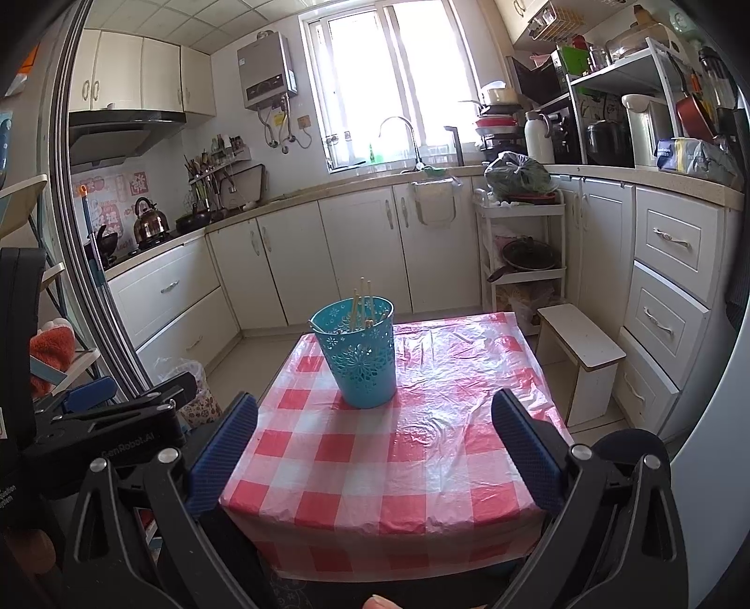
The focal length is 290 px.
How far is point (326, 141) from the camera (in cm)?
167.0
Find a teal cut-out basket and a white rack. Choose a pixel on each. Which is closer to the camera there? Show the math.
Teal cut-out basket: at (360, 358), depth ≈ 42.1 cm
White rack: at (491, 261), depth ≈ 117.2 cm
Depths: 42.1 < 117.2
Answer: teal cut-out basket
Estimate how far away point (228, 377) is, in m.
1.410
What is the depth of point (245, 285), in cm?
158.9
